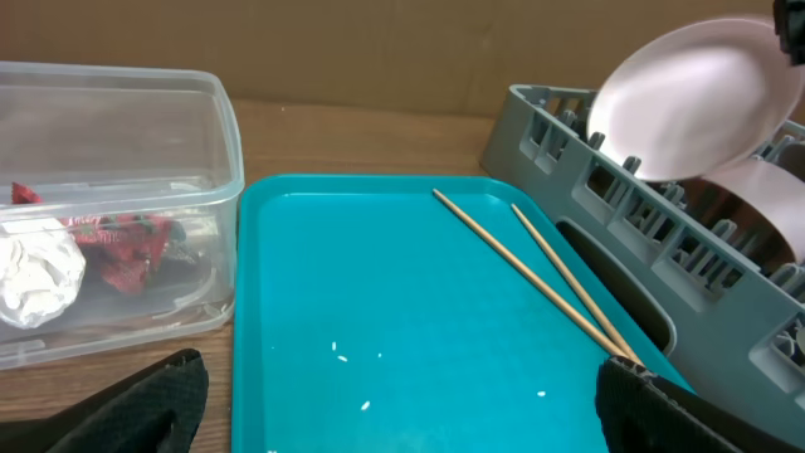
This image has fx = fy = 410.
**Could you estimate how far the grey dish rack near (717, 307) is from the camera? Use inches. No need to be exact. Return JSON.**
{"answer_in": 11}

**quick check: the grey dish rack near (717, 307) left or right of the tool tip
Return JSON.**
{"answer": "right"}

